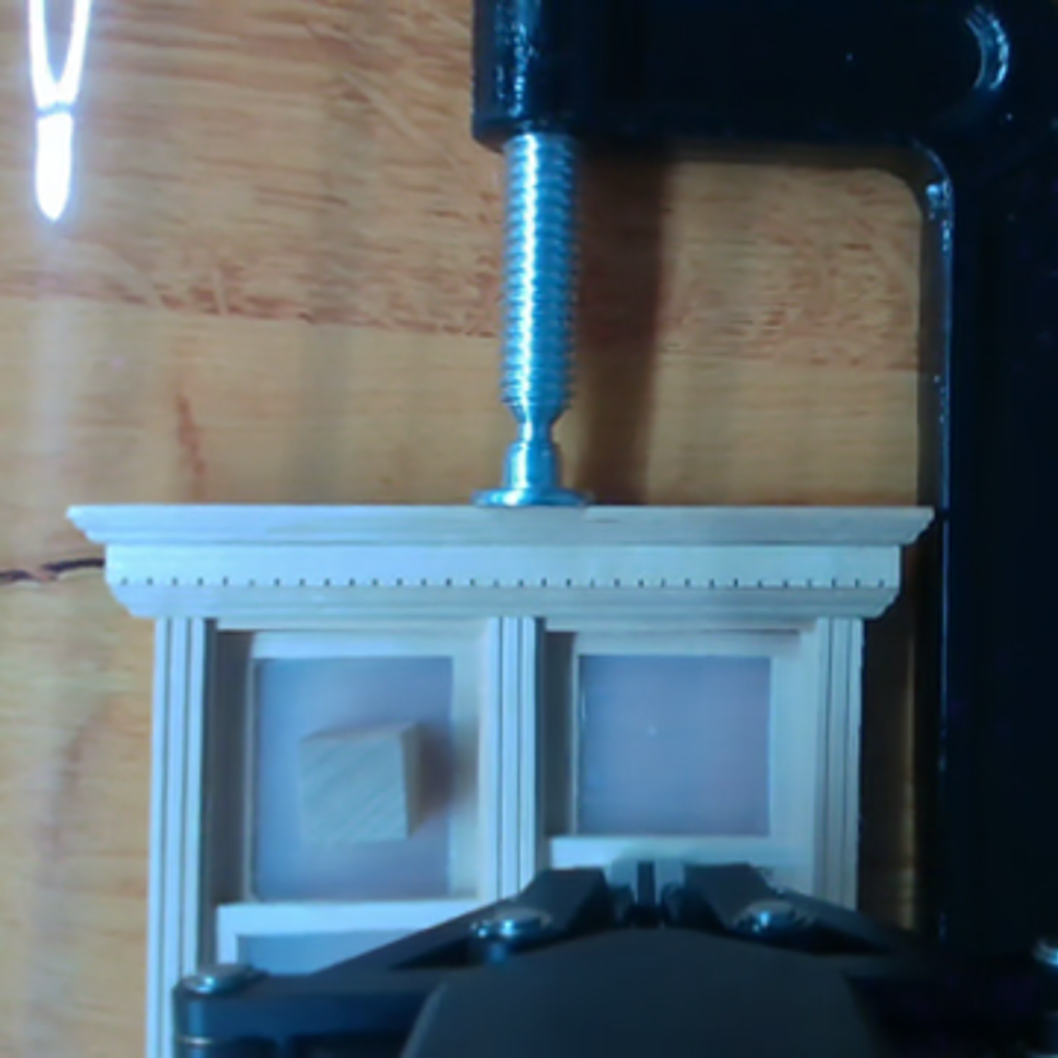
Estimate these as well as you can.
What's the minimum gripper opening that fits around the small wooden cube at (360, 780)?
2.2cm
